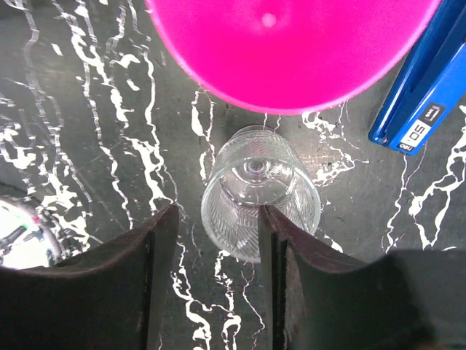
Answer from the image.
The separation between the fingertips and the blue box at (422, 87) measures 18 cm.
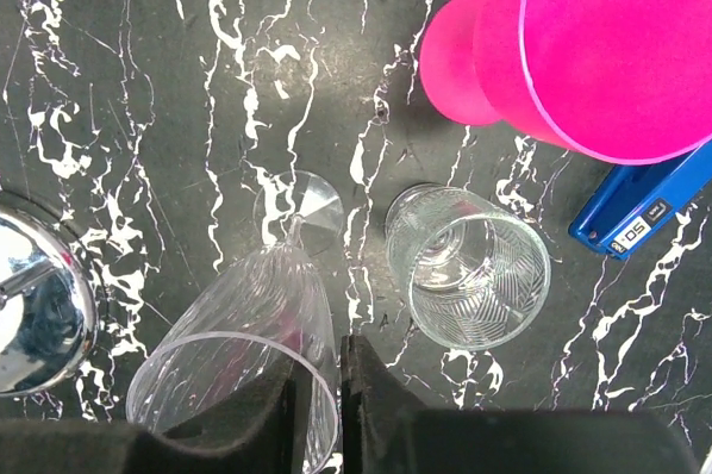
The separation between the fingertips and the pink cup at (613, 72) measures 16 cm.
